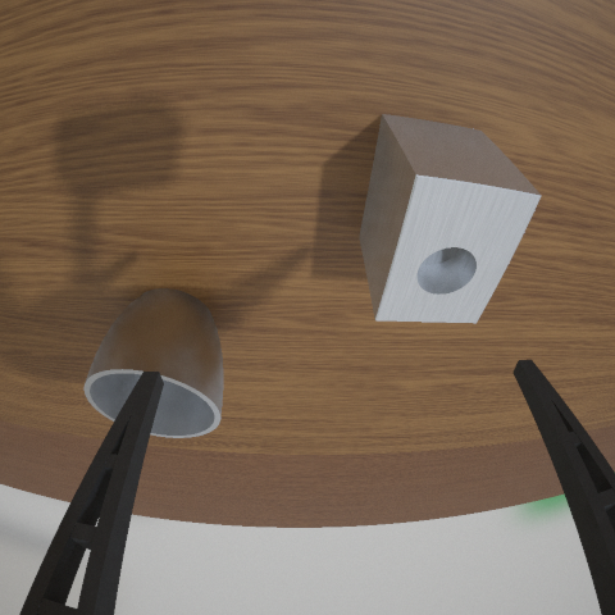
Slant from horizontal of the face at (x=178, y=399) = 84°
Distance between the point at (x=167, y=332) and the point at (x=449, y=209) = 6 in
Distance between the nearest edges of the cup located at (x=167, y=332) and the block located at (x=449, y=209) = 4 in
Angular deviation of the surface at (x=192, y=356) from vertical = 3°
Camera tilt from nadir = 47°
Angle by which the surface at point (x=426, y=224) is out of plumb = 90°
